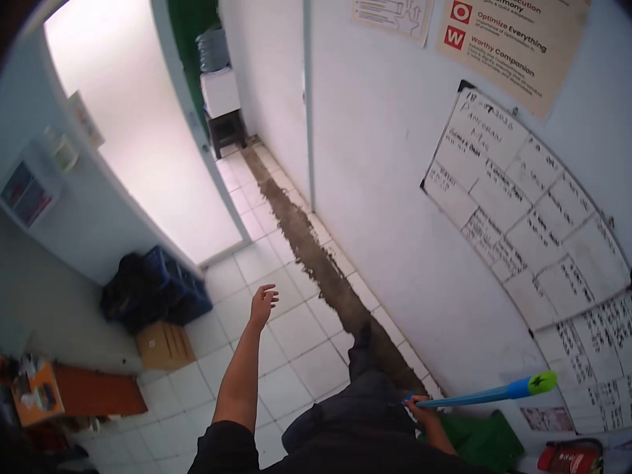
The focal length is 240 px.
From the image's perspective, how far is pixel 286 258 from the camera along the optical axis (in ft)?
5.815

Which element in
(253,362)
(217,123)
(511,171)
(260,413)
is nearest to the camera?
(511,171)

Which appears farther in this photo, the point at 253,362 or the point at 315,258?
the point at 315,258

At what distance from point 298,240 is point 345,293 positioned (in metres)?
0.535

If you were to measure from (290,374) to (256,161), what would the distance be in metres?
1.922

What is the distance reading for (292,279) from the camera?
1684 mm

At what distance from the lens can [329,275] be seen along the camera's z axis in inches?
67.41

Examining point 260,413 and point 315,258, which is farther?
point 315,258

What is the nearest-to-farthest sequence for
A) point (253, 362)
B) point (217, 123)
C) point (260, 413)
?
1. point (253, 362)
2. point (260, 413)
3. point (217, 123)

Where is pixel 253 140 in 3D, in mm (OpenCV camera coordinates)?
(-700, -1066, 2466)

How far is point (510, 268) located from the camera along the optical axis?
489mm

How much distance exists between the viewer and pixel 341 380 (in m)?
1.315

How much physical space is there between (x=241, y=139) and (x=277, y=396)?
2360mm

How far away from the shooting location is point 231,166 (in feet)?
7.525

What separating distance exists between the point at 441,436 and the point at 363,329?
3.430 feet

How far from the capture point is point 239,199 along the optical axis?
2053 mm

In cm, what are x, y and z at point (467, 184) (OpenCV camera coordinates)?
(39.6, -14.2, 53.6)

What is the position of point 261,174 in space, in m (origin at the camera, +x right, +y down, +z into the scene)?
(-0.520, -0.594, 2.209)

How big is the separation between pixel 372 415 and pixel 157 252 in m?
1.224

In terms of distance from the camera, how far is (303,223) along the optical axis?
1903 millimetres

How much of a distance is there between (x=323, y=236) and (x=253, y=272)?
60.1 cm

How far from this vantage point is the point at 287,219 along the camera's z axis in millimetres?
1936

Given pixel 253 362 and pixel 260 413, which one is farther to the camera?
pixel 260 413
